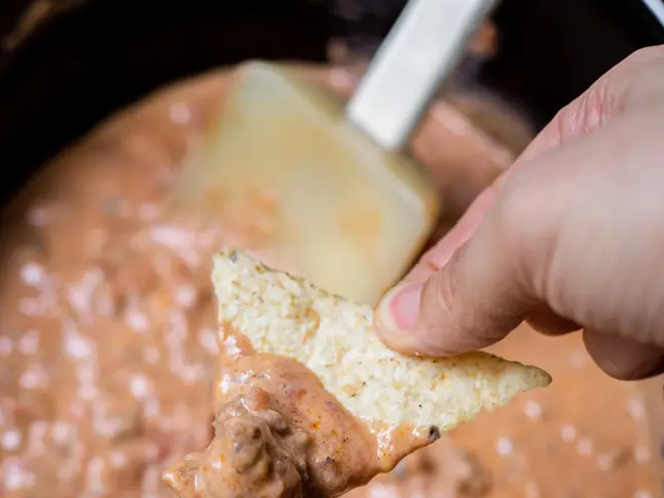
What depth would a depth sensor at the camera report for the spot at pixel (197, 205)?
40.4cm
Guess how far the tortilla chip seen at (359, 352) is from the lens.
28.9cm
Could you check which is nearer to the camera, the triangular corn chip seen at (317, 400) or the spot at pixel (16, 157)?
The triangular corn chip seen at (317, 400)
